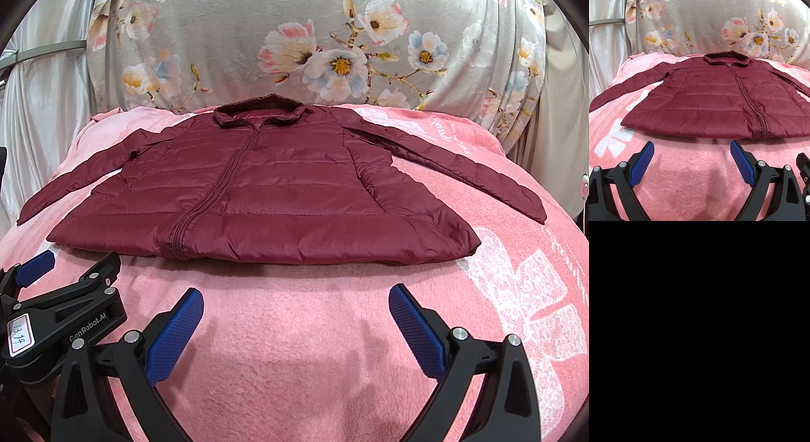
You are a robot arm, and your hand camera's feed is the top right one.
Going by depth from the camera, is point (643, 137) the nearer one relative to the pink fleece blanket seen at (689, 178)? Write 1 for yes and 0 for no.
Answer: 0
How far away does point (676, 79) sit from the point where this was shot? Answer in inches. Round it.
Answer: 14 in
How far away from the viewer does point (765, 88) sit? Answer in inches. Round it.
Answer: 10 in
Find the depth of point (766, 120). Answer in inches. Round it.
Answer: 5 in
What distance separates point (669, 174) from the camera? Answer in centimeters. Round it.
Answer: 12 cm
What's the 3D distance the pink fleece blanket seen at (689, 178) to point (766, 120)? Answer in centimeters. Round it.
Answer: 14 cm
